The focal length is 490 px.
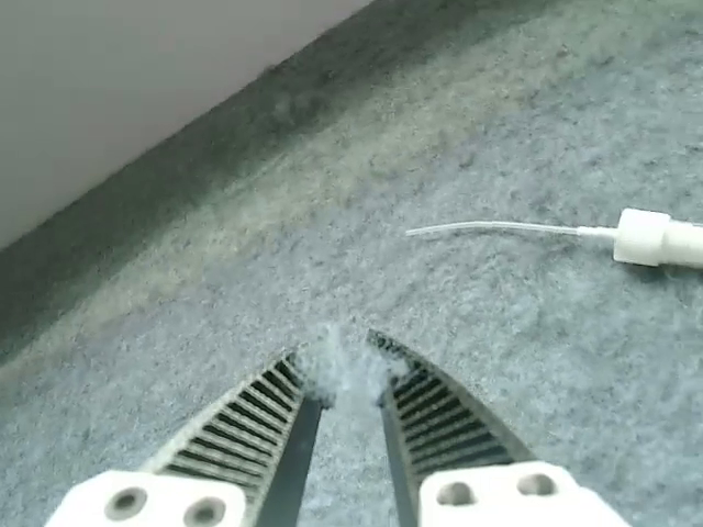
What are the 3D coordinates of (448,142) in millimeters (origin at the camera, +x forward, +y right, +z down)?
(298, 58, -74)

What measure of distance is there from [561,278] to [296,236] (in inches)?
6.38

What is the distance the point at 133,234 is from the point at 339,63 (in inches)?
8.50

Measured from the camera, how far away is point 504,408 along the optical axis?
0.210 meters

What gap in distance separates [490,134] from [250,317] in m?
0.178

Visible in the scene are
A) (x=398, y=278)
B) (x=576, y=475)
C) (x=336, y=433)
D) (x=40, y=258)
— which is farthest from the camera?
(x=40, y=258)

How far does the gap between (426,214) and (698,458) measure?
0.163 metres

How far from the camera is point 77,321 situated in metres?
0.383

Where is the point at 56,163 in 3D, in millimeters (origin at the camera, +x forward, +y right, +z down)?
(482, -285, -99)

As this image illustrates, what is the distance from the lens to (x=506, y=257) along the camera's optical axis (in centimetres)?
24.3

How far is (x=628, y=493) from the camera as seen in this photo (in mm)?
177

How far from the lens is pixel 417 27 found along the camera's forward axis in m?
0.366

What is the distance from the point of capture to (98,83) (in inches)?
17.12

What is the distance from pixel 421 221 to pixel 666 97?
13.5cm

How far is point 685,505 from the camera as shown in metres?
0.168

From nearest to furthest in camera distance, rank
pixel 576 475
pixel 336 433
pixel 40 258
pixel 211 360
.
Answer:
pixel 576 475, pixel 336 433, pixel 211 360, pixel 40 258

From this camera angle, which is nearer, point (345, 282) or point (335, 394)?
point (335, 394)

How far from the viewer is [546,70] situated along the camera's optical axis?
11.42 inches

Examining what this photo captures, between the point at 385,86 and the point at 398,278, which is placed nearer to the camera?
the point at 398,278

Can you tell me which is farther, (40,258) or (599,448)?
(40,258)

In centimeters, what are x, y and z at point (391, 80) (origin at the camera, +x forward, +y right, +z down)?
(35.1, 2.8, -13.0)

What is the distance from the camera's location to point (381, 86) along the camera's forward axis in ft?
1.157

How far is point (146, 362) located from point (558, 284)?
10.01 inches
